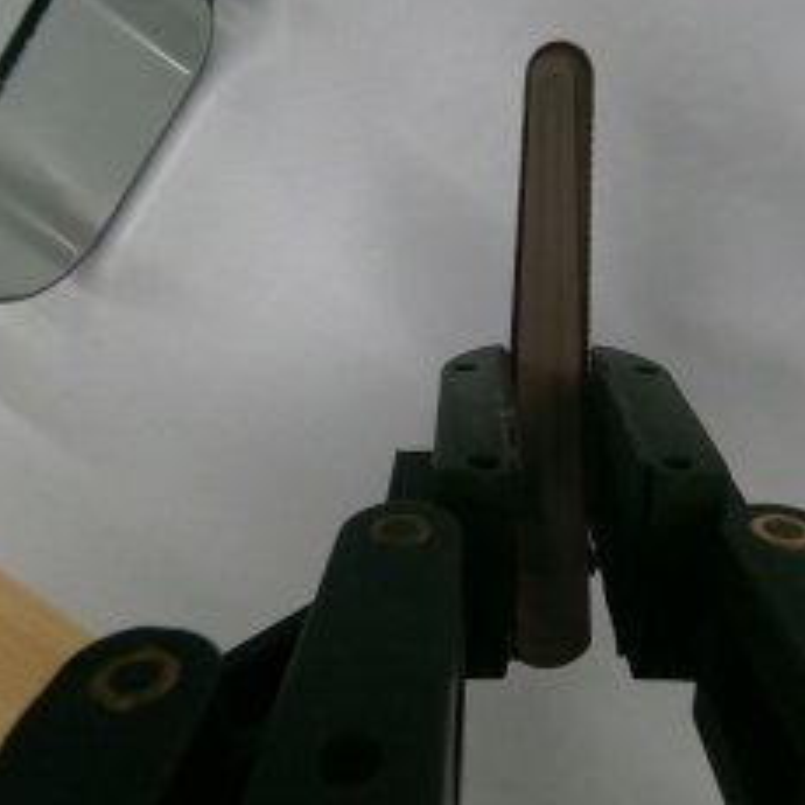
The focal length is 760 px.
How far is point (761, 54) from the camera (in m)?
0.13
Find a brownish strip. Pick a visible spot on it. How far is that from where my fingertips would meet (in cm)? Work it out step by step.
Where the fingertips would meet: pixel (545, 429), depth ~ 11.2 cm
Brownish strip: pixel (551, 306), depth ~ 8.9 cm
Forward = object depth - fingertip depth = 8.9 - 11.2 = -2.3 cm
Right of the fingertips ~ -0.1 cm
Down from the fingertips ~ -1.6 cm
Total distance = sqrt(forward**2 + right**2 + down**2) = sqrt((-2.3)**2 + (-0.1)**2 + (-1.6)**2) = 2.8 cm
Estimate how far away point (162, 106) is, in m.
0.13
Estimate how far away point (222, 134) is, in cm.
13.5
